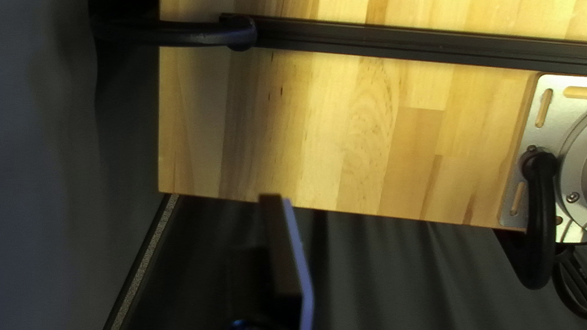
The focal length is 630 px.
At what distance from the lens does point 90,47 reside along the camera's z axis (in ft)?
1.93

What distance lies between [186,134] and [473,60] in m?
0.23

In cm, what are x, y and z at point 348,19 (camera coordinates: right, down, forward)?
(3.8, -10.6, 48.4)

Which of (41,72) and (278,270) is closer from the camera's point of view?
(278,270)

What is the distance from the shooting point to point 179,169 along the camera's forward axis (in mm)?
532

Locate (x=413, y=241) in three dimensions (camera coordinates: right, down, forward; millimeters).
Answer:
(142, 93, 775)

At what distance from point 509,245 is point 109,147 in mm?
401

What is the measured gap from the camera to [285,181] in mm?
535

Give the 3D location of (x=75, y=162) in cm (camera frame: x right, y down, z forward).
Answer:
(-20.6, -0.3, 57.7)

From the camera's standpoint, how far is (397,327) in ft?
2.19

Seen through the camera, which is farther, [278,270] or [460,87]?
[460,87]

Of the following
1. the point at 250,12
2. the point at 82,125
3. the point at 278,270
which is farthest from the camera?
the point at 82,125

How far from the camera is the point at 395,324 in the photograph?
26.29 inches

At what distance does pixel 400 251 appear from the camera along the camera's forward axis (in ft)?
2.49

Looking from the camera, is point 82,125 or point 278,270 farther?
point 82,125

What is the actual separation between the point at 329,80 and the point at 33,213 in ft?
0.87

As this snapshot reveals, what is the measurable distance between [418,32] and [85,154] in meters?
0.33

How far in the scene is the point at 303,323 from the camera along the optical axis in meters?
0.11

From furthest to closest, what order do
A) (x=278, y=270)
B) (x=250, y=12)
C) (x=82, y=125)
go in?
(x=82, y=125), (x=250, y=12), (x=278, y=270)

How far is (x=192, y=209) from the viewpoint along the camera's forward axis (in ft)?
2.61

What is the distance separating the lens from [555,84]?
49.3 cm

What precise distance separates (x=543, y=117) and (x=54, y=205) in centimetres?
40.5

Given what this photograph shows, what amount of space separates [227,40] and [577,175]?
0.29 meters
